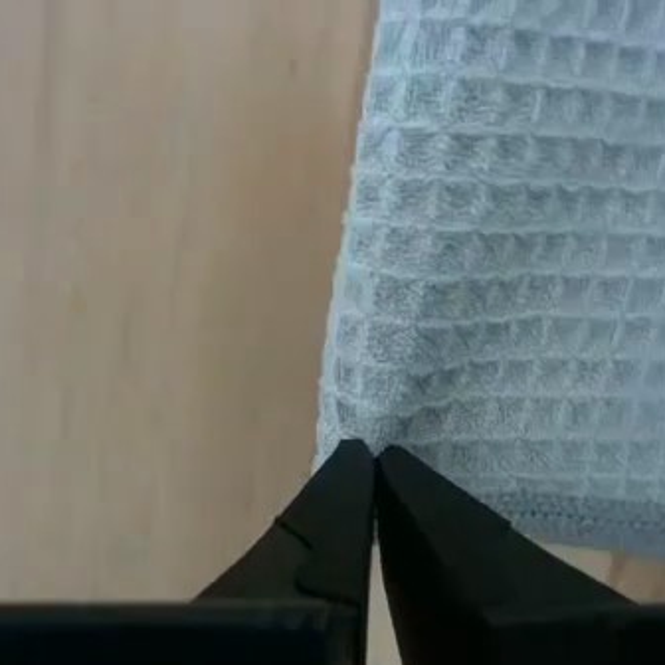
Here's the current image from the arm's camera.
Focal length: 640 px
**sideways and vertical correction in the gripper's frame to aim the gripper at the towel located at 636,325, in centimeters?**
Right 4.6cm, up 2.3cm.

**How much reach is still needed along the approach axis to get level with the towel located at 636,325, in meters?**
0.010m.

